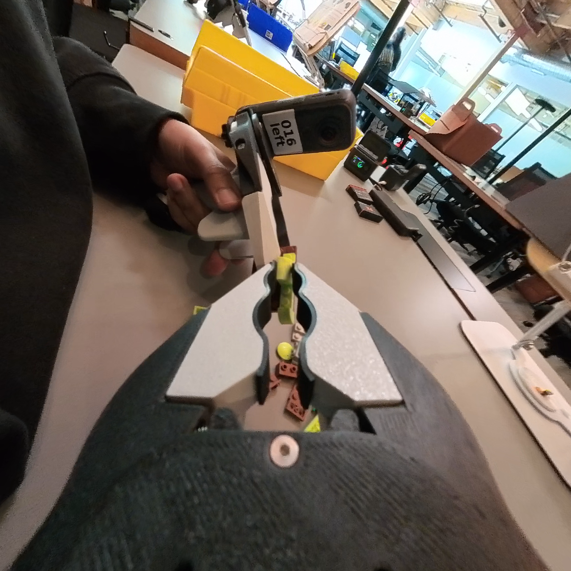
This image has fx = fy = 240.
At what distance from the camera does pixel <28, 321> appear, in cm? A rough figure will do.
13

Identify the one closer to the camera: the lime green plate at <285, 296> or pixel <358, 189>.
lime green plate at <285, 296>

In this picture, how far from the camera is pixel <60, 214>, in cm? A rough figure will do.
16

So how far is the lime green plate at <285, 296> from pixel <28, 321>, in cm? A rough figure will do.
14

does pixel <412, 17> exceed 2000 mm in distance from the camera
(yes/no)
yes

